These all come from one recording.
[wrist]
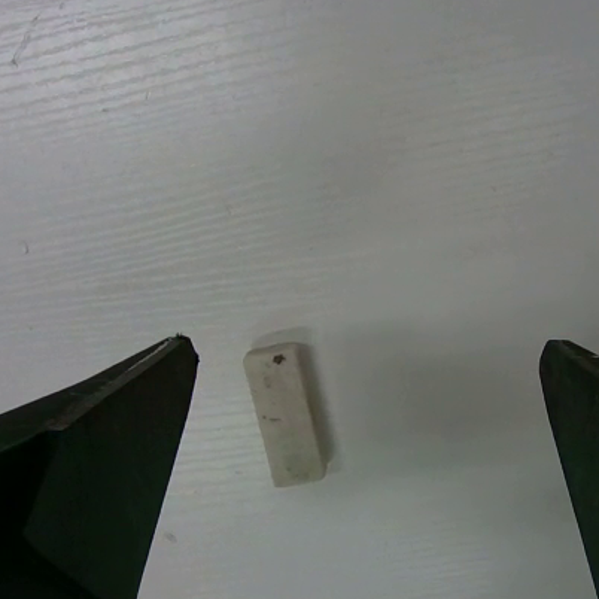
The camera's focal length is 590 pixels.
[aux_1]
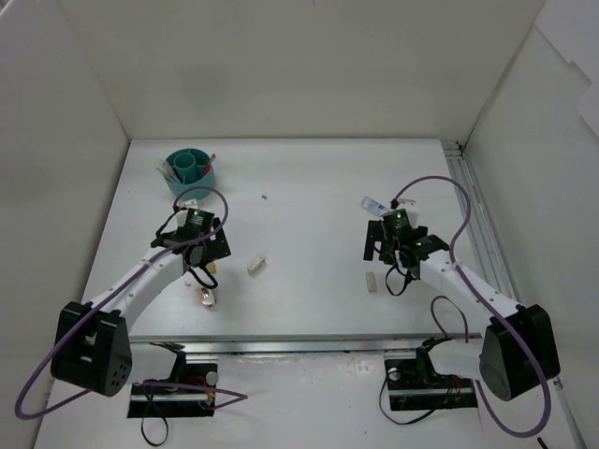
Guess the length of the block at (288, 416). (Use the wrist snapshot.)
55 mm.
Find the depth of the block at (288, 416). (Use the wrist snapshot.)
219 mm.
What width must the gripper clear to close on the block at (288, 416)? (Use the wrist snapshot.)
20 mm.
